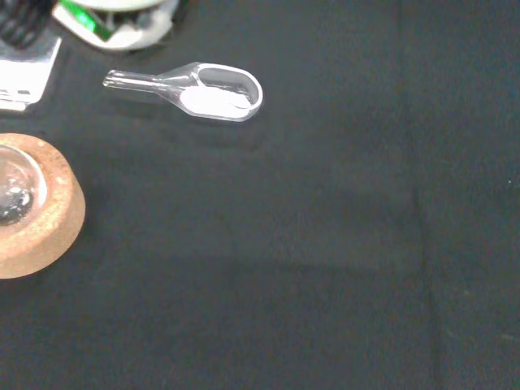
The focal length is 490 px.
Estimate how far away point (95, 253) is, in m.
0.295
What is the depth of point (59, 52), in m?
0.358
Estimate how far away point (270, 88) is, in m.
0.357
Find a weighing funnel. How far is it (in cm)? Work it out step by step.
Location: (208, 89)
Edge pixels: (107, 74), (262, 99)
Span in the image = sqrt((262 - 107)^2 + (99 - 74)^2) = 157 px
Physical span: about 11.2 cm
Distance from the camera = focal length * physical span / span in the image = 490 * 11.2 / 157 = 35.0 cm
